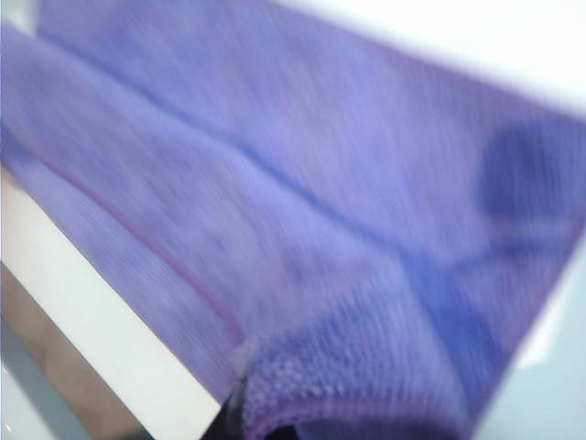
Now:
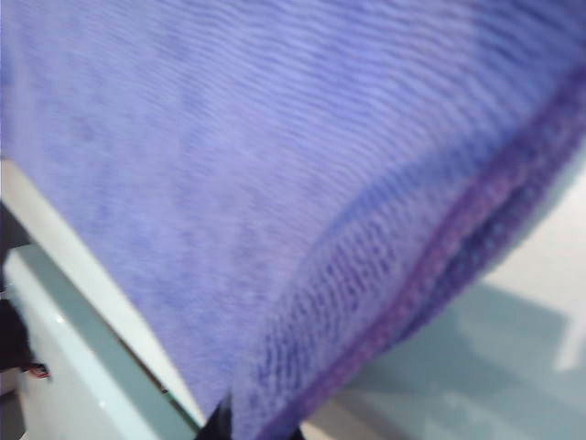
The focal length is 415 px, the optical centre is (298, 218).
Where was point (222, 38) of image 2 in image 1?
[314, 125]
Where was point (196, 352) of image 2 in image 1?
[211, 370]
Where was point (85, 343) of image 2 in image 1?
[15, 376]
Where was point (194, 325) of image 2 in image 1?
[216, 344]
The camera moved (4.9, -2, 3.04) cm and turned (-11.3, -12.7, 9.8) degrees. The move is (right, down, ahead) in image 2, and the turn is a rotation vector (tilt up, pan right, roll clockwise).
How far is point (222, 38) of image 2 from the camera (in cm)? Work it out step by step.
Match in image 1: (314, 125)
Lens distortion: small
With the camera's turn undone = (314, 125) rotated by (11.3, 12.7, -9.8) degrees = (387, 20)
Disparity in x = 387 - 222 = 165 px
Pixels from centre = 387 - 298 = 89 px
Depth = (focal length * move right - pixels from centre * move ahead) / disparity = (415 * 4.9 - 89 * 3.04) / 165 = (2033.5 - 270.56) / 165 = 1762.94 / 165 = 10.7 cm
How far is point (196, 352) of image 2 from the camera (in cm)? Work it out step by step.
Match in image 1: (211, 370)
Lens distortion: small
With the camera's turn undone = (211, 370) rotated by (11.3, 12.7, -9.8) degrees = (325, 285)
Disparity in x = 325 - 196 = 129 px
Pixels from centre = 325 - 298 = 27 px
Depth = (focal length * move right - pixels from centre * move ahead) / disparity = (415 * 4.9 - 27 * 3.04) / 129 = (2033.5 - 82.08) / 129 = 1951.42 / 129 = 15.1 cm
